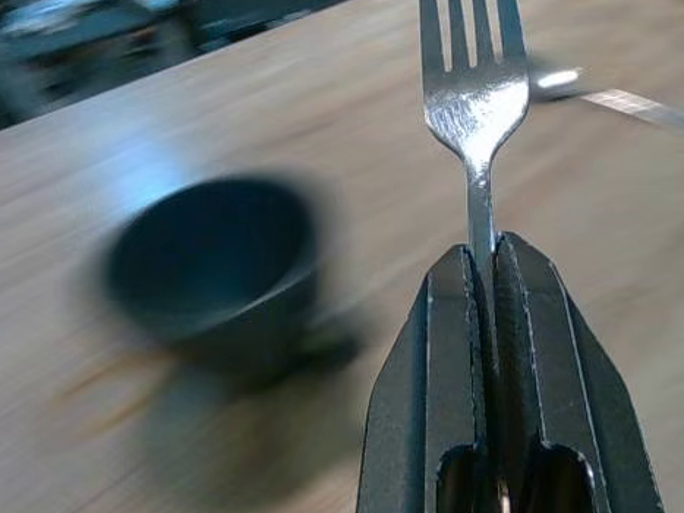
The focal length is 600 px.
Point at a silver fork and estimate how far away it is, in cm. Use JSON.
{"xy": [475, 103], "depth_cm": 13.0}
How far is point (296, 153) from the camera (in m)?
0.398
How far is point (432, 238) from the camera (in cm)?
30.2
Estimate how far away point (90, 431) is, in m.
0.238
